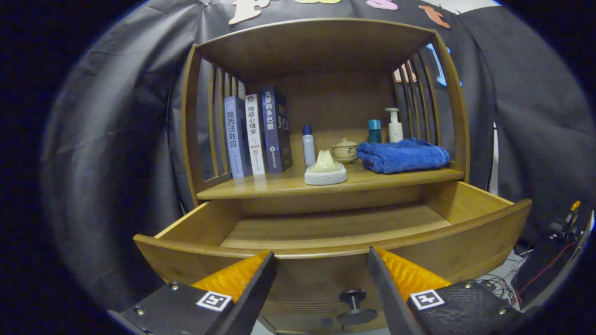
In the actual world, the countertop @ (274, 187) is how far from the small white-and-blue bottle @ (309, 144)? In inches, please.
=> About 10.2 inches.
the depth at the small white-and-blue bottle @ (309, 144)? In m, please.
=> About 0.556 meters.
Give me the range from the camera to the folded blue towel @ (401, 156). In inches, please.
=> About 12.8 inches.
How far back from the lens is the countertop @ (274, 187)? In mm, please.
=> About 338 millimeters.
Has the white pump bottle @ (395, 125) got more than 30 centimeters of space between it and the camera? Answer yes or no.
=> Yes.
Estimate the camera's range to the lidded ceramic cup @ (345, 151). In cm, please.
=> About 52.9 centimeters.
